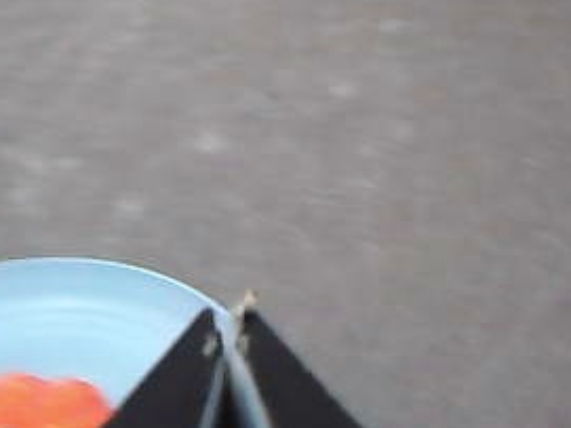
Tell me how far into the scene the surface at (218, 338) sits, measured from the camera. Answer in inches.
4.6 in

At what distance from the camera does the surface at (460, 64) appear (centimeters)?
55.6 cm

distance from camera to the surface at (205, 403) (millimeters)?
100 mm

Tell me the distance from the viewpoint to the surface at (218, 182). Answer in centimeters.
47.5 cm

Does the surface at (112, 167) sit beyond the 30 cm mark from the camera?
yes

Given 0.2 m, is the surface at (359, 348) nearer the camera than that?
no

